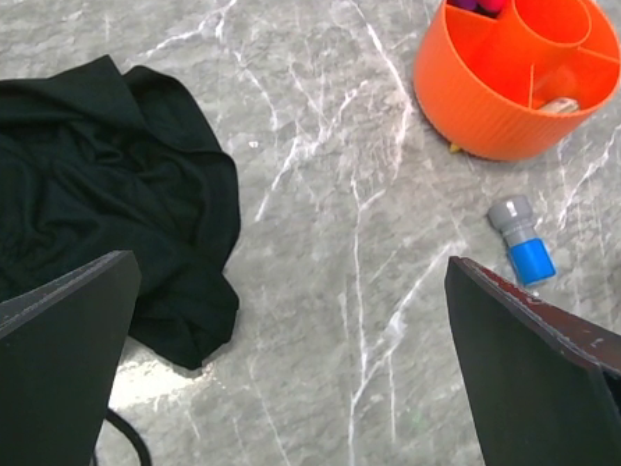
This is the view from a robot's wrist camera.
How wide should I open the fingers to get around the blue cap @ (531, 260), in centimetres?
The blue cap @ (531, 260): about 2.6 cm.
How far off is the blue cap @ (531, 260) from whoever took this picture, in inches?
I'd say 16.4 in.
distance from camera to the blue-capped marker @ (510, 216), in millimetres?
Its depth is about 428 mm.
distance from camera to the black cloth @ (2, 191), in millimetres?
328 mm from the camera.
